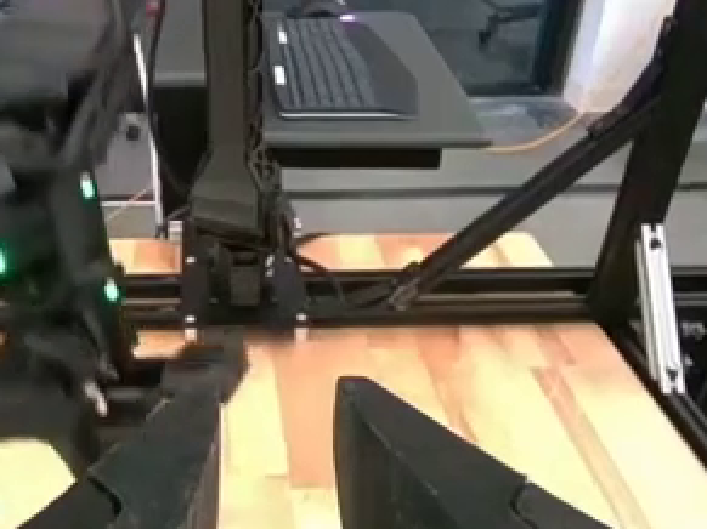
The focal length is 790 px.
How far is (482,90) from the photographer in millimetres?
4049

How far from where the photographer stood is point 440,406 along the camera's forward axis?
711mm

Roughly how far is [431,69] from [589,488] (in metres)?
0.793

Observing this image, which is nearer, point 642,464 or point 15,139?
point 15,139

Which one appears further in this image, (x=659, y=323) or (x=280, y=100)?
(x=280, y=100)

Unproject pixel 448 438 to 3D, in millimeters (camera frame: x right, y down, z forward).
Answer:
(10, 19, 89)

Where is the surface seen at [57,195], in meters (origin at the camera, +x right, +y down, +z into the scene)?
(-0.143, -0.034, 0.361)

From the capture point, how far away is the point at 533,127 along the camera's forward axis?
3.655 metres

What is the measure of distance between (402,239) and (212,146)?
0.341 m

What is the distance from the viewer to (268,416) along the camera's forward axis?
67.4 centimetres

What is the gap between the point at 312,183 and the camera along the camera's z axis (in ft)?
9.522

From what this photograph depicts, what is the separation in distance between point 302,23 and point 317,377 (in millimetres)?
868

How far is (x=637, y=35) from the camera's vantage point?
363.5 centimetres

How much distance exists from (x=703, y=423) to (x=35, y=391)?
575 mm

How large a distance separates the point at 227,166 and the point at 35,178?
0.324 m

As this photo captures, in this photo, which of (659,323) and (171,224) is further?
(171,224)

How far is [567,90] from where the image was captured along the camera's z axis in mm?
3936

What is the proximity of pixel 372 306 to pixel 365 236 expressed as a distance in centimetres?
16.4

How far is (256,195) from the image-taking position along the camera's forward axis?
2.230 feet

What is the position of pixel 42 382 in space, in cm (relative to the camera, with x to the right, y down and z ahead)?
(-15.3, 5.9, 36.8)

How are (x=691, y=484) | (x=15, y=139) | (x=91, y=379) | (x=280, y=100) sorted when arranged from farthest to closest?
1. (x=280, y=100)
2. (x=691, y=484)
3. (x=91, y=379)
4. (x=15, y=139)

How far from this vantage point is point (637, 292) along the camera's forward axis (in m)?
0.818

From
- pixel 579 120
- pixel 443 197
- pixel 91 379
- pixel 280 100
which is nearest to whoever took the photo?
pixel 91 379
